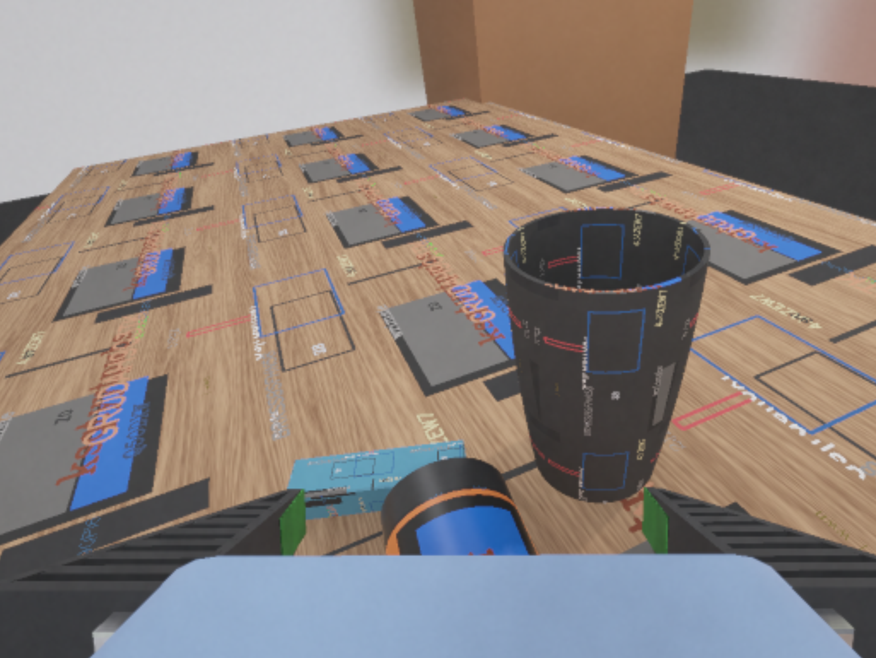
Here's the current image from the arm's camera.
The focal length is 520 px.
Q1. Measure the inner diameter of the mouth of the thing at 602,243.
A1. 7.3 cm

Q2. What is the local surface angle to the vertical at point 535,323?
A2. 2°

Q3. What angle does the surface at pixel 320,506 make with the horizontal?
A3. 90°

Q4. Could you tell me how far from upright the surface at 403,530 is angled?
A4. 47°

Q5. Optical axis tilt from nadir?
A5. 57°

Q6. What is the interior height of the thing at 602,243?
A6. 11.2 cm

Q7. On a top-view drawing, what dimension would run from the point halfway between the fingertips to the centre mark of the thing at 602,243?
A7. 10.2 cm

